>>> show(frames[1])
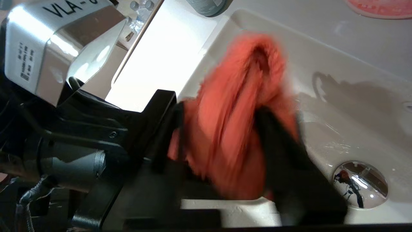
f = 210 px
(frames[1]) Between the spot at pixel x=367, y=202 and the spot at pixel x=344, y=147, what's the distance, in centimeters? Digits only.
8.0
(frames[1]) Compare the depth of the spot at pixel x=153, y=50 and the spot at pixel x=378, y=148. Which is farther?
spot at pixel x=153, y=50
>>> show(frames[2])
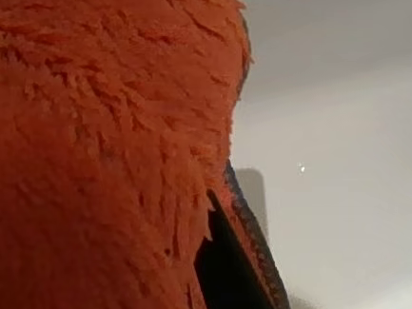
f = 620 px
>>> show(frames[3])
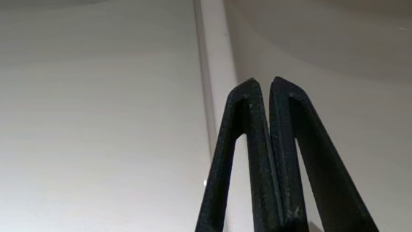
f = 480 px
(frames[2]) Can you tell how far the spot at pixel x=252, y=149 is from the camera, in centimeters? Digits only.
23.8
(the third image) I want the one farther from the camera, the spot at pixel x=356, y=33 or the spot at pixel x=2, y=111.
spot at pixel x=356, y=33
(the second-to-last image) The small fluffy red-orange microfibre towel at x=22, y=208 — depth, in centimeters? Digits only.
6.6
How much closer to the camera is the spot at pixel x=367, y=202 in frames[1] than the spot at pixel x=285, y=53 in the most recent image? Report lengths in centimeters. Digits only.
12.5
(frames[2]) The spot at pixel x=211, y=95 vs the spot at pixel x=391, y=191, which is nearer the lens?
spot at pixel x=211, y=95
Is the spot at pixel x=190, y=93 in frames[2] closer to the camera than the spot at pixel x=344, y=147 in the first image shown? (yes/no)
Yes.
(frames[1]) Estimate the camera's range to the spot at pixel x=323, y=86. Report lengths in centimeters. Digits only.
30.1
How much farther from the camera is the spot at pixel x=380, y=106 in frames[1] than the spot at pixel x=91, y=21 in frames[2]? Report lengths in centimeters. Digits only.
16.8
